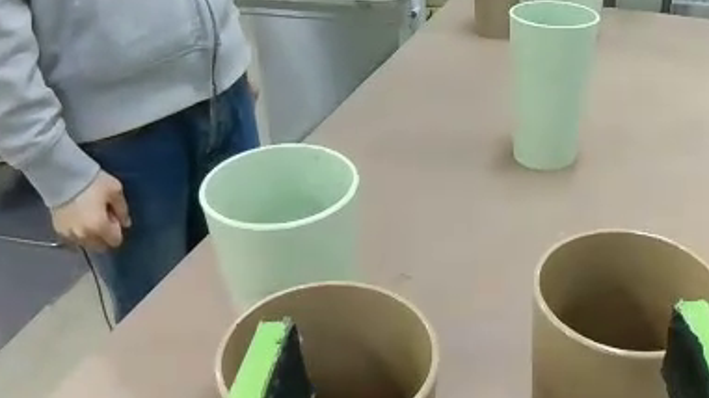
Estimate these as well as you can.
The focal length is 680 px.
The estimate for the length of the pale mint green tapered tumbler @ 553,32 is 172 mm.
Edge to edge, the pale mint green tapered tumbler @ 553,32 spans 72 mm.
The estimated distance from the tan cup @ 611,287 to the mint cup @ 280,203 is 202 mm.
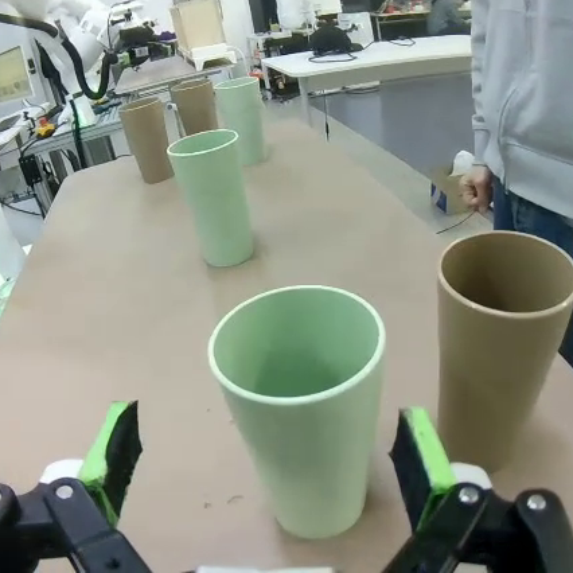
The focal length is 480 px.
The estimate for the length of the green cup @ 203,159 is 175 mm.
Edge to edge, the green cup @ 203,159 spans 70 mm.
The estimated distance from the mint cup @ 296,351 to the tan cup @ 509,284 is 149 mm.
